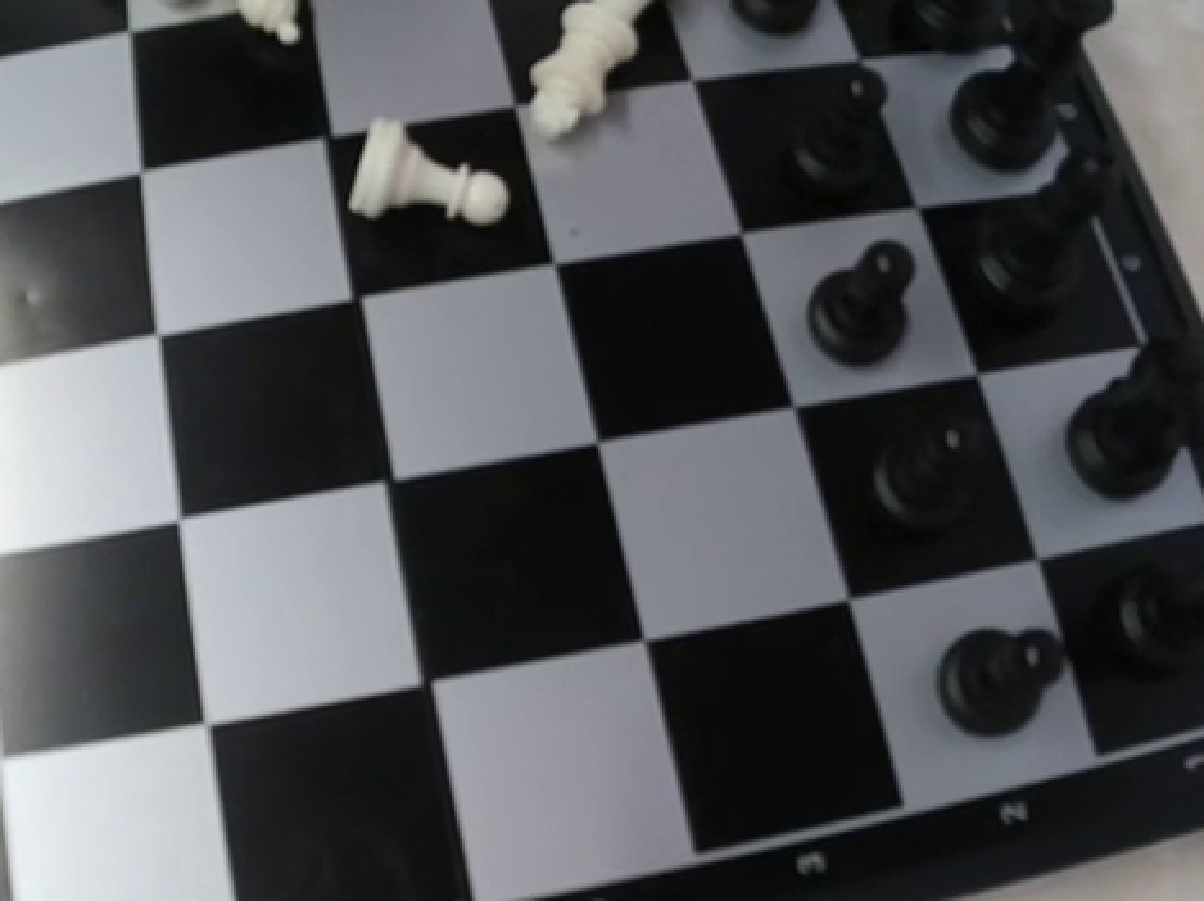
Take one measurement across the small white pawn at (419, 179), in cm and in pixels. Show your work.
Real size ≈ 2.5 cm
Endpoints: (359, 163), (510, 205)
Size in the image = sqrt((510 - 359)^2 + (205 - 163)^2) = 157 px
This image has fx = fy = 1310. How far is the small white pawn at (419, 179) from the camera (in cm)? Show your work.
Distance from the camera = focal length * real size / size in the image = 1310 * 2.5 / 157 = 20.9 cm
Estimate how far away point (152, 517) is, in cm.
19.5
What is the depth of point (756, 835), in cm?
18.0
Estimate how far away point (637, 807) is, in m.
0.181
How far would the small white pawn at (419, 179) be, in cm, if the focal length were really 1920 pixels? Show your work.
Distance from the camera = focal length * real size / size in the image = 1920 * 2.5 / 157 = 30.6 cm
